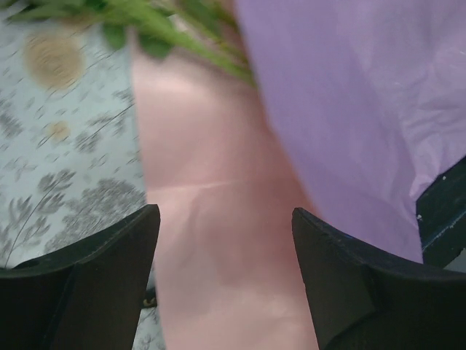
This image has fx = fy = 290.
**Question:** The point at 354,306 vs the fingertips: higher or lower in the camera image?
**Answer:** lower

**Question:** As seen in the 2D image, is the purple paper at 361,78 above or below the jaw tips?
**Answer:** above

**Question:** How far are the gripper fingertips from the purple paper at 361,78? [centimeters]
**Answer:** 19.0 cm

